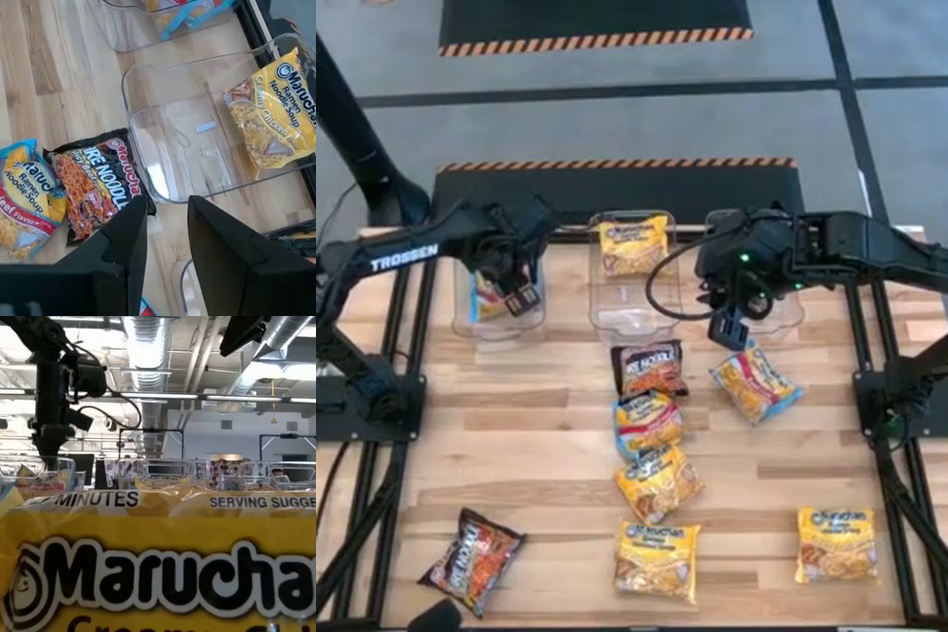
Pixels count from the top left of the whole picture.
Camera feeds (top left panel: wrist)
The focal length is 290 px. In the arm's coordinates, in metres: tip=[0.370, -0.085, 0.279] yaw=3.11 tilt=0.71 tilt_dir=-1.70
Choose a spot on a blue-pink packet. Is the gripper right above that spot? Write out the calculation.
Blue-pink packet: pixel (16, 197)
Spot straight below the gripper: (132, 247)
Error right in the image ≈ -0.142 m
Error up in the image ≈ 0.053 m
Image right, in the arm's axes = (cos(yaw), sin(yaw)) = (cos(3.11), sin(3.11)) = (-1.000, 0.032)
Image up, in the arm's axes = (-sin(yaw), cos(yaw)) = (-0.032, -1.000)
Move = error right × image right + error up × image up = -0.142 × (-1.000, 0.032) + 0.053 × (-0.032, -1.000) = (0.140, -0.058) m
Target = tip + move = (0.370, -0.085) + (0.140, -0.058) = (0.510, -0.143) m
Distance to move = √(0.140² + (-0.058)²) = 0.152 m
Lined up (within 0.02 m)? 0.152 ≥ 0.02, so no
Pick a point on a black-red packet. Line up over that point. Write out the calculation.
Black-red packet: pixel (92, 183)
Spot straight below the gripper: (132, 247)
Error right in the image ≈ -0.053 m
Error up in the image ≈ 0.072 m
Image right, in the arm's axes = (cos(yaw), sin(yaw)) = (cos(3.11), sin(3.11)) = (-1.000, 0.032)
Image up, in the arm's axes = (-sin(yaw), cos(yaw)) = (-0.032, -1.000)
Move = error right × image right + error up × image up = -0.053 × (-1.000, 0.032) + 0.072 × (-0.032, -1.000) = (0.051, -0.074) m
Target = tip + move = (0.370, -0.085) + (0.051, -0.074) = (0.421, -0.159) m
Distance to move = √(0.051² + (-0.074)²) = 0.090 m
Lined up already (within 0.02 m)? 0.090 ≥ 0.02, so no
